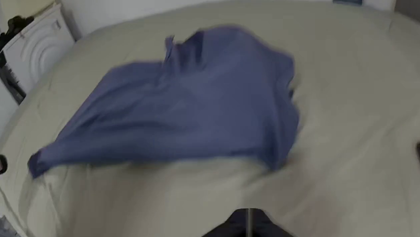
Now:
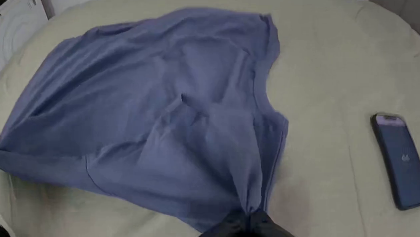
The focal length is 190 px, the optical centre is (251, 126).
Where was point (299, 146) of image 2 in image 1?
[360, 181]
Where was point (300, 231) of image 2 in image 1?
out of view
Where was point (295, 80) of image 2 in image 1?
[348, 113]
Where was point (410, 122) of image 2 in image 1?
out of view
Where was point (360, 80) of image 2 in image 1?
[404, 107]
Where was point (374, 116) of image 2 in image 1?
out of view
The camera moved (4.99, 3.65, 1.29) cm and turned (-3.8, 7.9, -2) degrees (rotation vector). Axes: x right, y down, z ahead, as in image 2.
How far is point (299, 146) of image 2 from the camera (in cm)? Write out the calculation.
Match in image 1: (360, 181)
Lens distortion: too large to triangulate
Depth ≈ 22.3 cm
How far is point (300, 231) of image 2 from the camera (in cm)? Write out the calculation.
Match in image 1: out of view, so can't triangulate
Depth ≈ 16.7 cm
